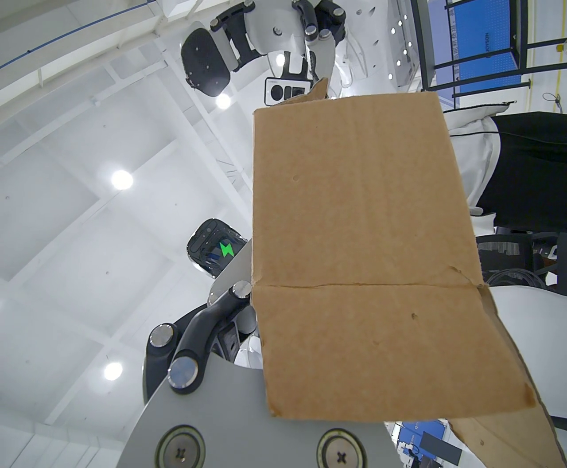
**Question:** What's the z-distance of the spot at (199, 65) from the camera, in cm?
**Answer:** 19.4 centimetres, roughly.

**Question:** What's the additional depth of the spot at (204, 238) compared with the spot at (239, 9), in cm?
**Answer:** Just about 45.1 centimetres.

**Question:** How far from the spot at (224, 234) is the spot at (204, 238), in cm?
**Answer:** Around 5.6 centimetres.

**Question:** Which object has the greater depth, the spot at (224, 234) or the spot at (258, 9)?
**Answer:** The spot at (224, 234) sits farther back.

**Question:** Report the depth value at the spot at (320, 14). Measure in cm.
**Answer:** It's about 15.4 centimetres away.

